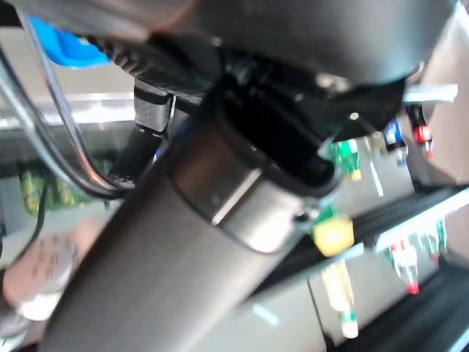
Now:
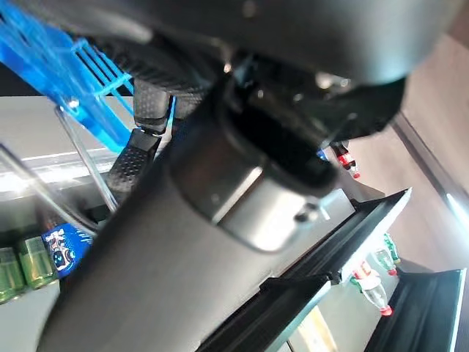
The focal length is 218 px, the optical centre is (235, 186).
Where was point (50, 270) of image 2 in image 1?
hidden
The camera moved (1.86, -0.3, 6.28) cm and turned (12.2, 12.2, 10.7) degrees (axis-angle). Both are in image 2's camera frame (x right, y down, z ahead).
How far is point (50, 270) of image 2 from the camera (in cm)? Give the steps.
In image 1: hidden, so can't triangulate
Depth: about 44.0 cm
